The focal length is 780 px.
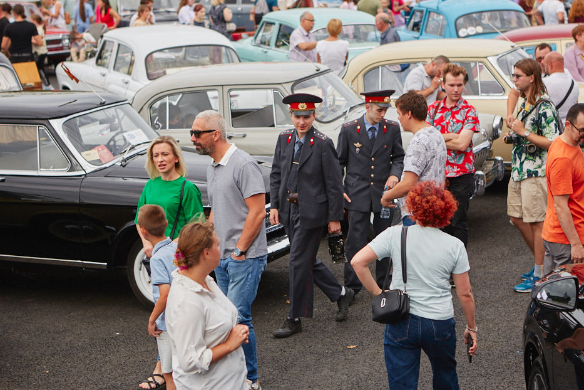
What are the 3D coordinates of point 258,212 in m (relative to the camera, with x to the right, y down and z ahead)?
(-0.23, 0.12, 5.32)

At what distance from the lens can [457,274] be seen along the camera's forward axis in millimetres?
4134

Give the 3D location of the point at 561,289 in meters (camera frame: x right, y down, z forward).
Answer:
(1.28, 0.45, 3.67)

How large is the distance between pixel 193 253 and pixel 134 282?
335 centimetres

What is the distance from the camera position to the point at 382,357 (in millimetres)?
5823

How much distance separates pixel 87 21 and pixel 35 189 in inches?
577

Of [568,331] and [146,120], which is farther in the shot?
[146,120]

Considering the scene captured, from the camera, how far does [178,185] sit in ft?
18.4

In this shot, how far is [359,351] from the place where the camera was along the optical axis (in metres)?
5.99

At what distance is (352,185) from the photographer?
6819 mm

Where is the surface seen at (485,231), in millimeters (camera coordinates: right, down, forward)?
(2215, 413, 8862)

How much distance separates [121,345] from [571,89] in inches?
211

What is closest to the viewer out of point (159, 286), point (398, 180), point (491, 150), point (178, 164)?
point (159, 286)

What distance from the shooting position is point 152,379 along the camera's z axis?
5547mm

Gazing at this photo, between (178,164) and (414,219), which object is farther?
(178,164)

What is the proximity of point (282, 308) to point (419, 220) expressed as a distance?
3.15 m

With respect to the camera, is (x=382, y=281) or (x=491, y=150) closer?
(x=382, y=281)

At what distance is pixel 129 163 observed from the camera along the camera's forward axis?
7296 millimetres

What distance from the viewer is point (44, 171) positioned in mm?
7227

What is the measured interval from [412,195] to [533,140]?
3.11 metres

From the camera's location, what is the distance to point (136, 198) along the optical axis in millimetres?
6823

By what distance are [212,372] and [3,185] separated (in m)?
4.23

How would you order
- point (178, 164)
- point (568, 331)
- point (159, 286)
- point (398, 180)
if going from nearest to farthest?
point (568, 331) < point (159, 286) < point (178, 164) < point (398, 180)
